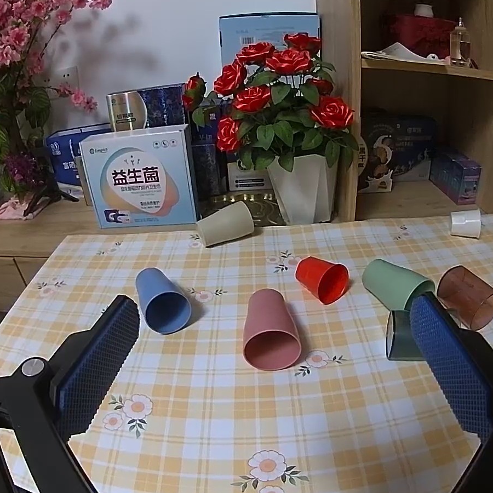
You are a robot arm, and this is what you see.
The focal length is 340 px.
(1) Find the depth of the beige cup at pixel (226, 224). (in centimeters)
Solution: 65.7 cm.
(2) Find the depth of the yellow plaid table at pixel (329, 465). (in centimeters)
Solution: 26.2 cm.
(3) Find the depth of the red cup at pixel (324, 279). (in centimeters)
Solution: 52.2 cm.
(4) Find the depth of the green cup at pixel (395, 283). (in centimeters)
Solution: 45.0 cm.
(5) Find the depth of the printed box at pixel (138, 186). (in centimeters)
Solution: 76.0 cm.
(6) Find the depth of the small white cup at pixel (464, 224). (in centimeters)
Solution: 63.0 cm.
